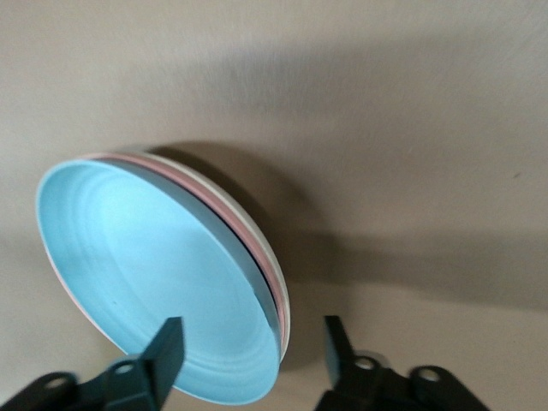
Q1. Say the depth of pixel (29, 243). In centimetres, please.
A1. 33.4 centimetres.

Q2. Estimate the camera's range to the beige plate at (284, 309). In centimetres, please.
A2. 18.6 centimetres.

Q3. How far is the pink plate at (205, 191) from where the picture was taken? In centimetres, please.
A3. 16.5 centimetres.

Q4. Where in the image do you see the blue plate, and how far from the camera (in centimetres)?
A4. (154, 282), 24.9 centimetres

